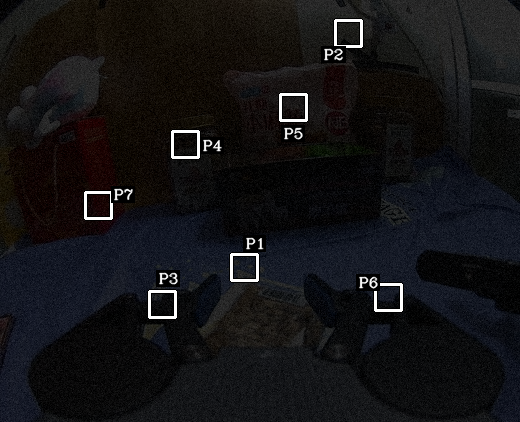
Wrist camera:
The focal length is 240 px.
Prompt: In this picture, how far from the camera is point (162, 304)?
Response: 8.8 cm

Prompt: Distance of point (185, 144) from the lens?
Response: 35.0 cm

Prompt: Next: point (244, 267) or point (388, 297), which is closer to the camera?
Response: point (388, 297)

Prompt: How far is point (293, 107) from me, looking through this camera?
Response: 36.5 cm

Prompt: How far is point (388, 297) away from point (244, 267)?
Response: 13.3 cm

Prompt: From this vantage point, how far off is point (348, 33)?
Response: 37.6 cm

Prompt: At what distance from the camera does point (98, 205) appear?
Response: 33.3 cm

